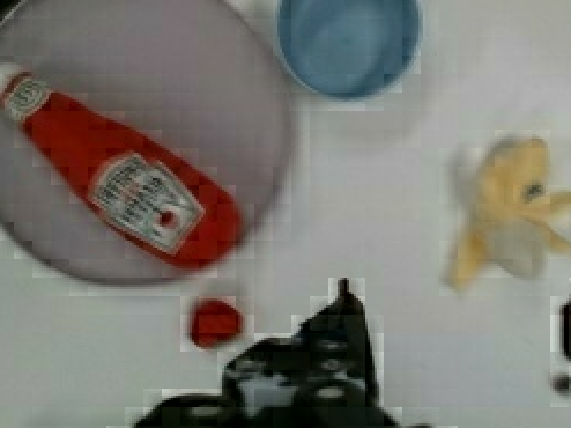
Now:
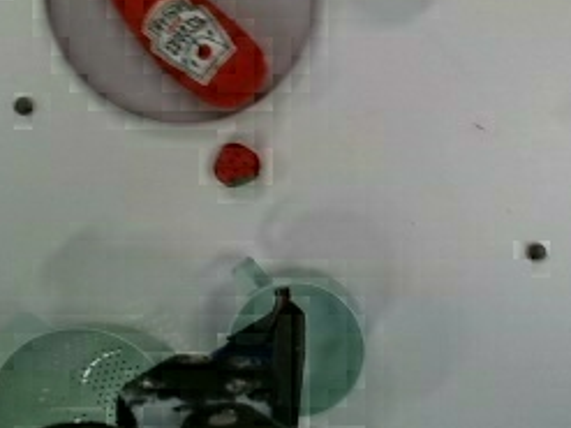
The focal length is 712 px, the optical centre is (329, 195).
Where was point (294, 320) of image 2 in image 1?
on the gripper
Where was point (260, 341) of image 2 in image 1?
on the gripper
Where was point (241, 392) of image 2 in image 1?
on the gripper
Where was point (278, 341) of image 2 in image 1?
on the gripper
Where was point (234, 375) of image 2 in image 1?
on the gripper
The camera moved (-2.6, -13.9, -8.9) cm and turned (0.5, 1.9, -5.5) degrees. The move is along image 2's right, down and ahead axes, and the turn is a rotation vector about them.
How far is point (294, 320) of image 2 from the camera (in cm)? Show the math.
Match in image 1: it moves with the camera, so can't triangulate
Estimated depth ≈ 14.7 cm
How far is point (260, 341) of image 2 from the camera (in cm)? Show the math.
Match in image 1: it moves with the camera, so can't triangulate
Estimated depth ≈ 13.4 cm
